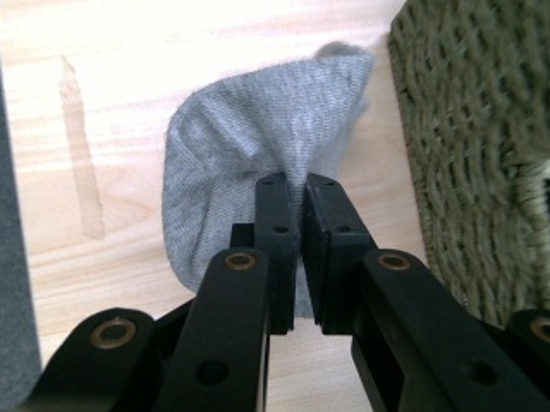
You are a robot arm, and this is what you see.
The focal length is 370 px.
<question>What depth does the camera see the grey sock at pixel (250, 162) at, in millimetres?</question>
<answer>Depth: 140 millimetres.</answer>
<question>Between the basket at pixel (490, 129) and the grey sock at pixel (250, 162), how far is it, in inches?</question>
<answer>Around 3.4 inches.</answer>
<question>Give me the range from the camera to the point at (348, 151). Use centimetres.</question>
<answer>About 18.9 centimetres.</answer>
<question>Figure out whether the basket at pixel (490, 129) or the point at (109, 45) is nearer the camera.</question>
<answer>That would be the basket at pixel (490, 129).</answer>
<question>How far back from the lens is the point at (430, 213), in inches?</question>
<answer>Close to 7.0 inches.</answer>
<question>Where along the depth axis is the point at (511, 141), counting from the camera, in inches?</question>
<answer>Depth: 4.9 inches.</answer>
